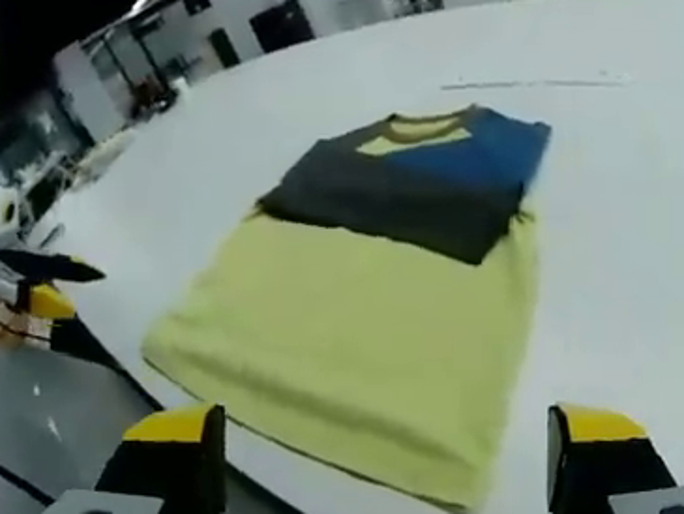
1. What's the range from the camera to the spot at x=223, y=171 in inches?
about 26.9 inches
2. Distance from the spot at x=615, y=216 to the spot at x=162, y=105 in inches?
about 69.6 inches
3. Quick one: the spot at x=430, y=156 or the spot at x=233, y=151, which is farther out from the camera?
the spot at x=233, y=151
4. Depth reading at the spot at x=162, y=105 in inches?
about 61.3 inches
